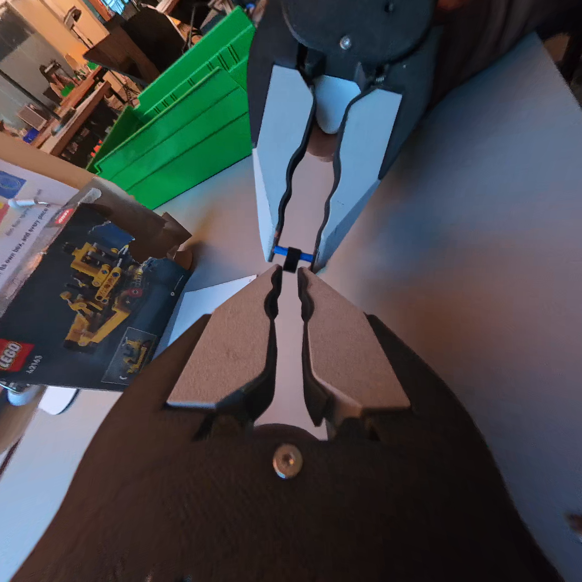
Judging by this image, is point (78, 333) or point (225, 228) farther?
point (225, 228)

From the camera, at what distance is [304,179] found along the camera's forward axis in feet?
0.90

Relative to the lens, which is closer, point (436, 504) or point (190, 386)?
point (436, 504)

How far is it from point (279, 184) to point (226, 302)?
0.250ft

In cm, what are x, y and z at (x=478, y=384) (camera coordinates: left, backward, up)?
(-9.9, -12.8, -4.9)

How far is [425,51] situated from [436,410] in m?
0.16

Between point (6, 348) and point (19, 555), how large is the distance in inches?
8.70

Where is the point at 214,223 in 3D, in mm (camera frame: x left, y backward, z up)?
(102, -327, 90)

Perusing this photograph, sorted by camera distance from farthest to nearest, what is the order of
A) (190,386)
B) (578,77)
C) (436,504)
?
(578,77), (190,386), (436,504)

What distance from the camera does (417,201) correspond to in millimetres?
194

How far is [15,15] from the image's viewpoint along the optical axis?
412.3 centimetres

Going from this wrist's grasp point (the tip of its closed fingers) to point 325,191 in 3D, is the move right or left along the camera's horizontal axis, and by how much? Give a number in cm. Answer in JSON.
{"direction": "right", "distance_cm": 3.5}

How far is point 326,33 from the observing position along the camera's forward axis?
118 millimetres

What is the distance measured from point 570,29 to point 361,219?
26.5cm

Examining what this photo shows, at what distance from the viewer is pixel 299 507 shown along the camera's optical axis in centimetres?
4.4

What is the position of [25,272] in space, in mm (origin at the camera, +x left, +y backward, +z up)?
(199, -183, 14)

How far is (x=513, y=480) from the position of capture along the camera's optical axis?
0.11 metres

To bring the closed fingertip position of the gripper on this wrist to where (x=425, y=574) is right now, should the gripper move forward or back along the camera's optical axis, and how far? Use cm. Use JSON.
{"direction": "back", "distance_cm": 11.5}

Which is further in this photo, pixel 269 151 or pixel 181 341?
pixel 269 151

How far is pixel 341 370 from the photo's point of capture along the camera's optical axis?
0.07 metres

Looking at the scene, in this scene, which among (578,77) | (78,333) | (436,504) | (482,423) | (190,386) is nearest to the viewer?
(436,504)

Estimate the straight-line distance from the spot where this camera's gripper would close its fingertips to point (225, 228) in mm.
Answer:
190

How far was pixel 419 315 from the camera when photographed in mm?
157

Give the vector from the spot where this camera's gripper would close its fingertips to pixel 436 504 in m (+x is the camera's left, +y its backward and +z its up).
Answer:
(-0.027, 0.108, -0.053)

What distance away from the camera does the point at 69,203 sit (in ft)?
0.74

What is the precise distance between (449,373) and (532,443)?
4.0 cm

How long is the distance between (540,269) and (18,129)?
7147mm
